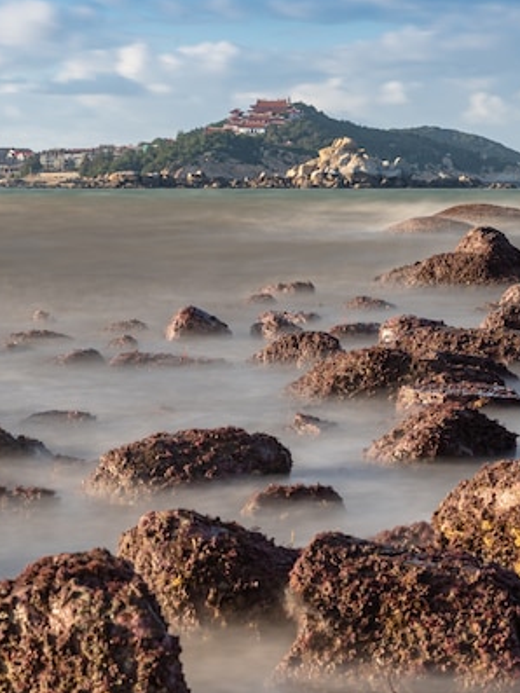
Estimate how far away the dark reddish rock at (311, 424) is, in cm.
864.8
